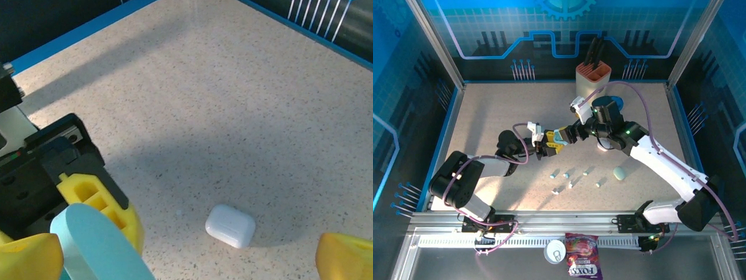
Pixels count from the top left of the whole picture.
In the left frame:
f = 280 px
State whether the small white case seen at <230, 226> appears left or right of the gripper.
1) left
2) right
2)
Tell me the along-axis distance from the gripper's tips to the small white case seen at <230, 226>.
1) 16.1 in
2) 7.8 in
2)
